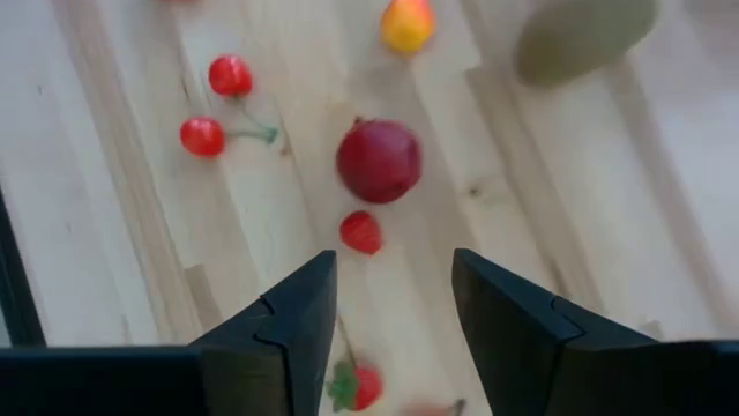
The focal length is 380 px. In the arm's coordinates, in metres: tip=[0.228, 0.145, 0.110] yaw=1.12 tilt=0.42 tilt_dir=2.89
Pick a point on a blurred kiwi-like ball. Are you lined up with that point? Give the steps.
Blurred kiwi-like ball: pixel (583, 37)
Spot straight below the gripper: (401, 248)
Error right in the picture ≈ 0.094 m
Error up in the picture ≈ 0.111 m
Picture right, in the arm's axes = (cos(yaw), sin(yaw)) = (cos(1.12), sin(1.12)) = (0.436, 0.900)
Picture up, in the arm's axes = (-sin(yaw), cos(yaw)) = (-0.900, 0.436)
Move = error right · picture right + error up · picture up = 0.094 · (0.436, 0.900) + 0.111 · (-0.900, 0.436) = (-0.059, 0.133) m
Goal = tip + move = (0.228, 0.145) + (-0.059, 0.133) = (0.169, 0.278) m
Length of the move = √((-0.059)² + 0.133²) = 0.145 m
Lined up (within 0.02 m)? 0.145 ≥ 0.02, so no
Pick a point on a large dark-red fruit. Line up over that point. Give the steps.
Large dark-red fruit: pixel (379, 161)
Spot straight below the gripper: (401, 248)
Error right in the picture ≈ -0.011 m
Error up in the picture ≈ 0.046 m
Picture right, in the arm's axes = (cos(yaw), sin(yaw)) = (cos(1.12), sin(1.12)) = (0.436, 0.900)
Picture up, in the arm's axes = (-sin(yaw), cos(yaw)) = (-0.900, 0.436)
Move = error right · picture right + error up · picture up = -0.011 · (0.436, 0.900) + 0.046 · (-0.900, 0.436) = (-0.046, 0.010) m
Goal = tip + move = (0.228, 0.145) + (-0.046, 0.010) = (0.182, 0.155) m
Length of the move = √((-0.046)² + 0.010²) = 0.047 m
Lined up before the move (within 0.02 m)? 0.047 ≥ 0.02, so no
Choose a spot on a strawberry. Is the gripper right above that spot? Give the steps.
Strawberry: pixel (357, 387)
Spot straight below the gripper: (401, 248)
Error right in the picture ≈ -0.025 m
Error up in the picture ≈ -0.078 m
Picture right, in the arm's axes = (cos(yaw), sin(yaw)) = (cos(1.12), sin(1.12)) = (0.436, 0.900)
Picture up, in the arm's axes = (-sin(yaw), cos(yaw)) = (-0.900, 0.436)
Move = error right · picture right + error up · picture up = -0.025 · (0.436, 0.900) + (-0.078) · (-0.900, 0.436) = (0.059, -0.057) m
Goal = tip + move = (0.228, 0.145) + (0.059, -0.057) = (0.287, 0.088) m
Length of the move = √(0.059² + (-0.057)²) = 0.082 m
Lined up (within 0.02 m)? 0.082 ≥ 0.02, so no
